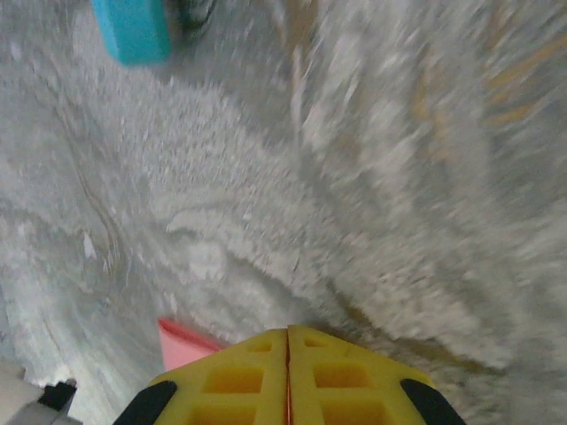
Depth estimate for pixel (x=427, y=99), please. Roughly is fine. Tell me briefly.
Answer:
Roughly 64 mm from the viewpoint.
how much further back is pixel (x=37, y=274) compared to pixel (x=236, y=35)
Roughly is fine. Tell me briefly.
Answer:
258 mm behind.
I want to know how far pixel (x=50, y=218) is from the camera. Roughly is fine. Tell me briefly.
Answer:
275 mm from the camera.
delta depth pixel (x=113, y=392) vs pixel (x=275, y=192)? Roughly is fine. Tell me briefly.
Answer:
137 mm farther.
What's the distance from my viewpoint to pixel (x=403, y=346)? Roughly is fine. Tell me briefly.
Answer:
Approximately 75 mm.
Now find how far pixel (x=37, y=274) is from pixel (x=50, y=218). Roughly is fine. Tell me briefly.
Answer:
About 120 mm apart.
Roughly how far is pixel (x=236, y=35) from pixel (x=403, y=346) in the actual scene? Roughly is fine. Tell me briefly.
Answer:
~90 mm
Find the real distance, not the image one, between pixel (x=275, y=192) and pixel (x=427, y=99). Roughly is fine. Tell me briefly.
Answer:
Roughly 45 mm in a straight line.
